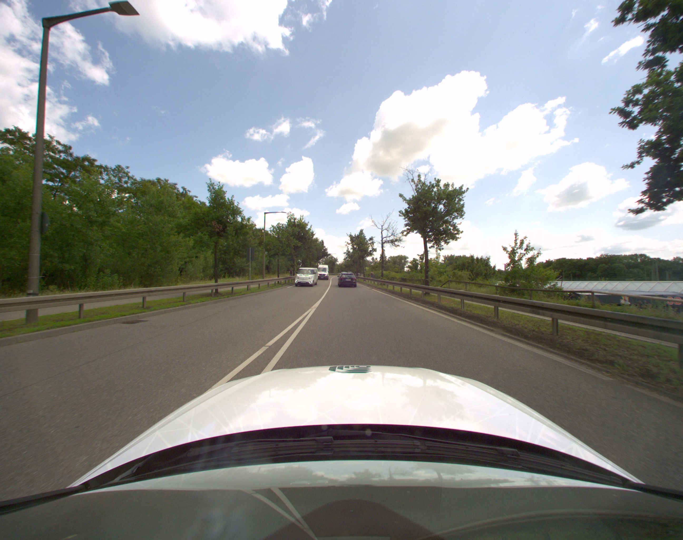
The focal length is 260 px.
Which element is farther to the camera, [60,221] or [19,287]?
[19,287]

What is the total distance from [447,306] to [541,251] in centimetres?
698

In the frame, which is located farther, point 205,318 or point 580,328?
point 205,318

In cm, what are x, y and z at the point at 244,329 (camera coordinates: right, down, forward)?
(-270, 158, 676)

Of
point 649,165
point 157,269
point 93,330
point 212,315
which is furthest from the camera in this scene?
point 157,269

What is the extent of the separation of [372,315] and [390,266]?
1942 inches

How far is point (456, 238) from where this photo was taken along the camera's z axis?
15.5m

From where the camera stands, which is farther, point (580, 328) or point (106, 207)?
point (106, 207)

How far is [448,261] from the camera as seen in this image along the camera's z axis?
2840 centimetres

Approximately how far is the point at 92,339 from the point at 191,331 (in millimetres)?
2036

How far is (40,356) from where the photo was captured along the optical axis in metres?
4.73

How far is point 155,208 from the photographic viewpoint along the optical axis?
1672 cm

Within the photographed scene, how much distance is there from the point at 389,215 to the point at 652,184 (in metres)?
22.1

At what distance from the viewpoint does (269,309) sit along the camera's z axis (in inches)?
401

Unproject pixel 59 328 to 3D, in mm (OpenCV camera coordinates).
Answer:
(-7285, 1500, 6483)

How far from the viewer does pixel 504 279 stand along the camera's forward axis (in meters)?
13.7

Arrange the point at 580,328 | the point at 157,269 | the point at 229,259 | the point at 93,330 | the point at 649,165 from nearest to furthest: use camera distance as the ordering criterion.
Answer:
1. the point at 649,165
2. the point at 580,328
3. the point at 93,330
4. the point at 157,269
5. the point at 229,259

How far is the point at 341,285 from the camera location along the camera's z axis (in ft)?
78.4

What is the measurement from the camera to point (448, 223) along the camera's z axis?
14.6 meters

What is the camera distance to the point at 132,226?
54.8ft

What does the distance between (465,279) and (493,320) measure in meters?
12.5

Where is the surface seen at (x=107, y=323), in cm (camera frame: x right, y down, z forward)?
(-699, 160, 748)

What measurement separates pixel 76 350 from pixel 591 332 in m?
11.1
